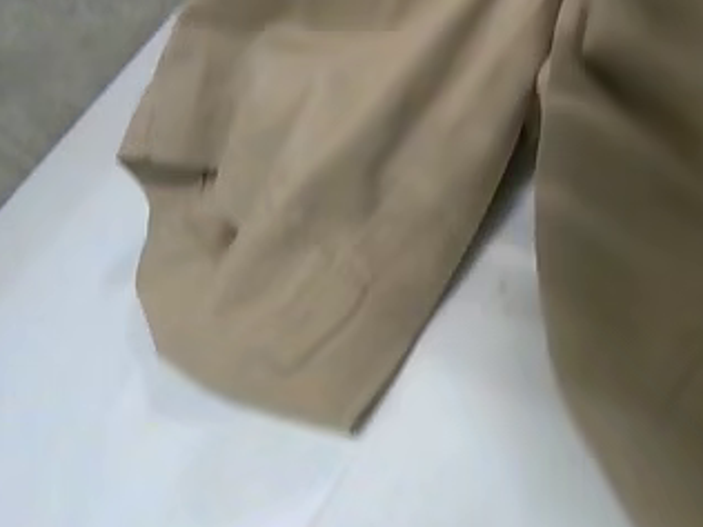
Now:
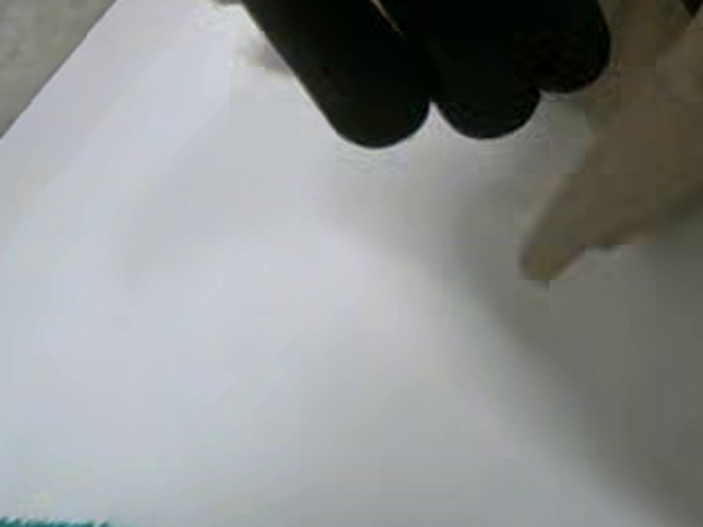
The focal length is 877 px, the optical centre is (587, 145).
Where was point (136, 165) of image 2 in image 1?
out of view
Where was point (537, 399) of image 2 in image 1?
out of view
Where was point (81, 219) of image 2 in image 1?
out of view
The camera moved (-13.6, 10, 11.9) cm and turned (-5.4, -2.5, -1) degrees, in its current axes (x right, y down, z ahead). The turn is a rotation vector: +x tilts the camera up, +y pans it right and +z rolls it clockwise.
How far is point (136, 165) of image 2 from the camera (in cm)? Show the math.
Same point in image 1: out of view, so can't triangulate
Estimated depth: about 31.7 cm
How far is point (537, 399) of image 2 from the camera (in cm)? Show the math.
Same point in image 1: out of view, so can't triangulate
Estimated depth: about 13.7 cm
